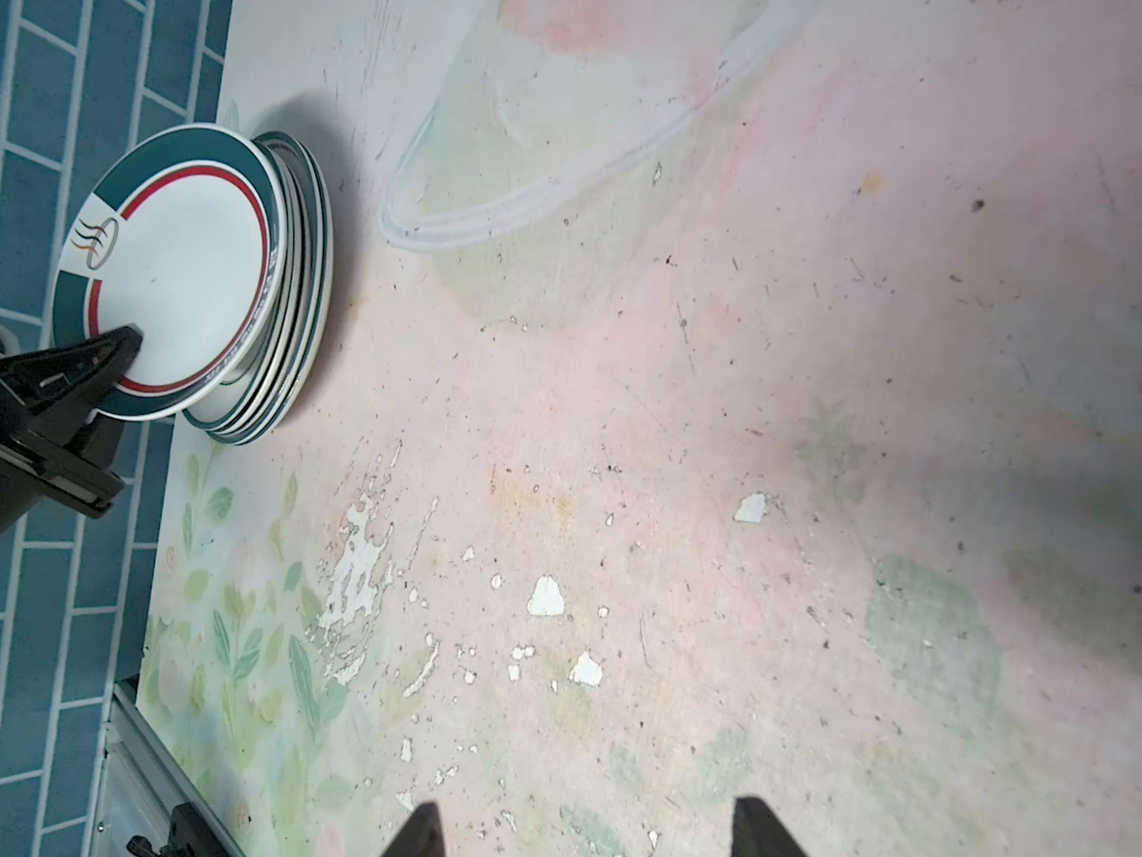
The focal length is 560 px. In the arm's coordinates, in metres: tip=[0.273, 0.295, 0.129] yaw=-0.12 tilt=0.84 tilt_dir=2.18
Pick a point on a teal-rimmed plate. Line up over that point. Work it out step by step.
Teal-rimmed plate: pixel (177, 265)
Going straight down, the gripper lands at: (786, 703)
Error right in the picture: about -0.365 m
Error up in the picture: about 0.230 m
Picture right, in the arm's axes = (cos(yaw), sin(yaw)) = (cos(-0.12), sin(-0.12)) = (0.993, -0.120)
Picture up, in the arm's axes = (-sin(yaw), cos(yaw)) = (0.120, 0.993)
Move = error right * picture right + error up * picture up = -0.365 * (0.993, -0.120) + 0.230 * (0.120, 0.993) = (-0.335, 0.272) m
Goal = tip + move = (0.273, 0.295) + (-0.335, 0.272) = (-0.062, 0.567) m
Length of the move = sqrt((-0.335)^2 + 0.272^2) = 0.432 m
Lined up already (within 0.02 m)? 0.432 >= 0.02, so no
